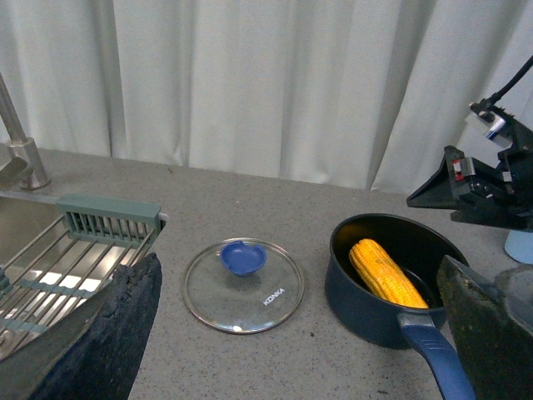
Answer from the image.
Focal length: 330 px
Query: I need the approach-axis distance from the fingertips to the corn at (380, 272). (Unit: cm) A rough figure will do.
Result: Roughly 24 cm.
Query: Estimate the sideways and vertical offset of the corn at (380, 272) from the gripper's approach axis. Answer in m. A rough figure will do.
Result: Move 0.13 m right and 0.22 m down.
